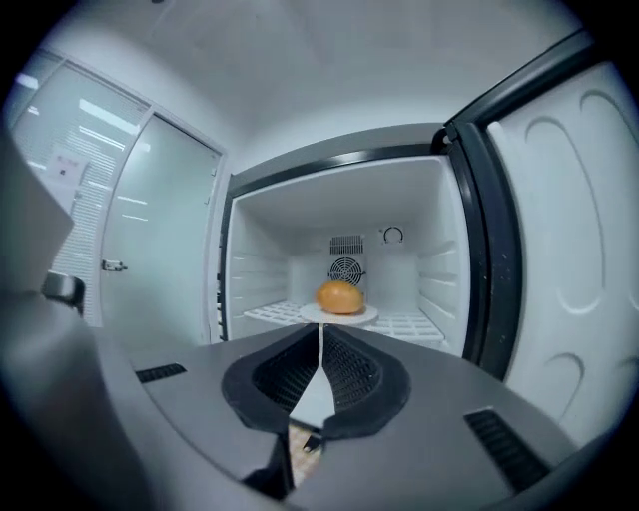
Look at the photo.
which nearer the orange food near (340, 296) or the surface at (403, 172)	The surface at (403, 172)
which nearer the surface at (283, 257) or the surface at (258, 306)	The surface at (258, 306)
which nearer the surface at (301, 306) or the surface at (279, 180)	The surface at (279, 180)
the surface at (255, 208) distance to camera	306 mm
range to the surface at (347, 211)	312 mm
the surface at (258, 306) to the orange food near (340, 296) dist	196 mm
